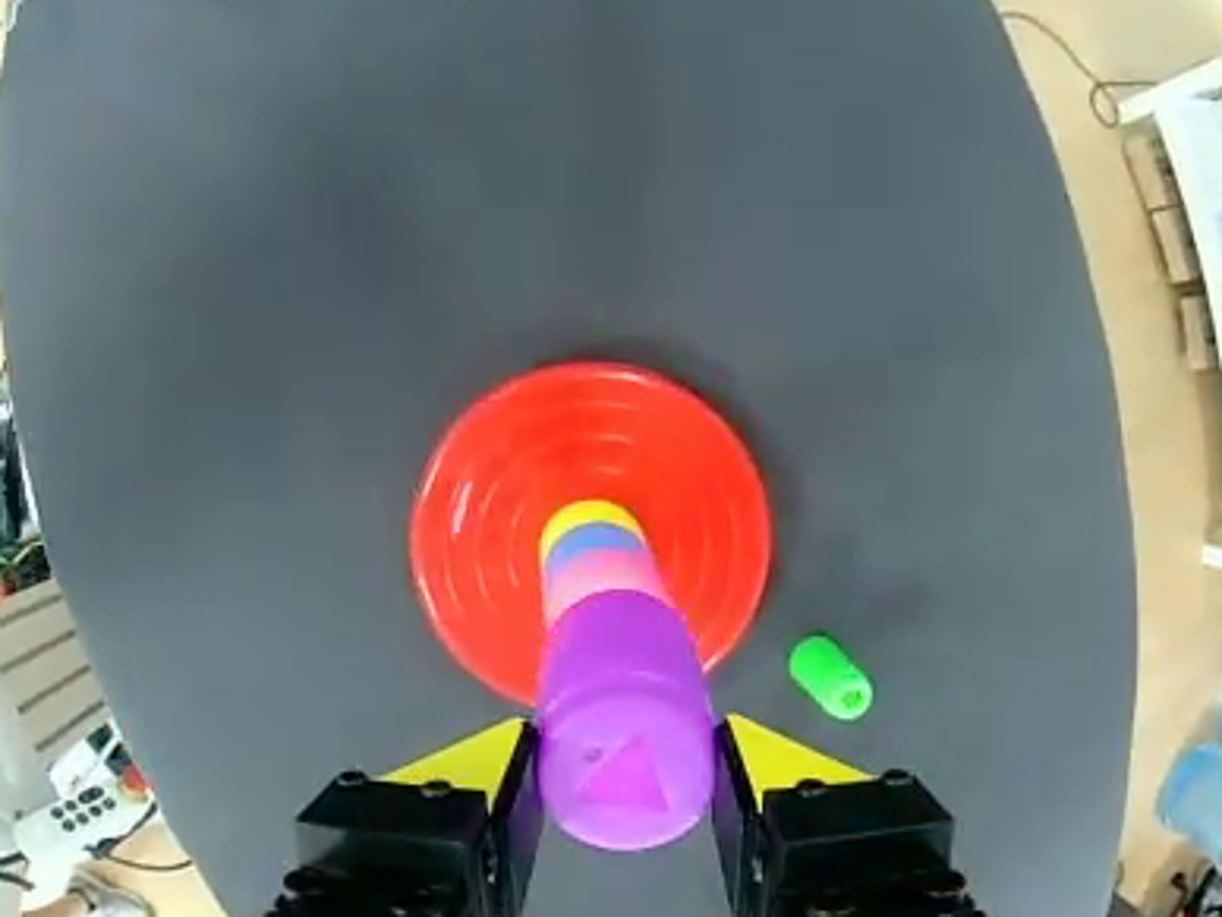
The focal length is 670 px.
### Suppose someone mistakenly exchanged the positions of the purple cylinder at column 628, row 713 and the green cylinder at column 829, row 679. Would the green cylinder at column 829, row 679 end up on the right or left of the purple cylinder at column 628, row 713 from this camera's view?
Left

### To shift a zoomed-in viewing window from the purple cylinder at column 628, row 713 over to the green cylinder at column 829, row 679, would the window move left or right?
Right

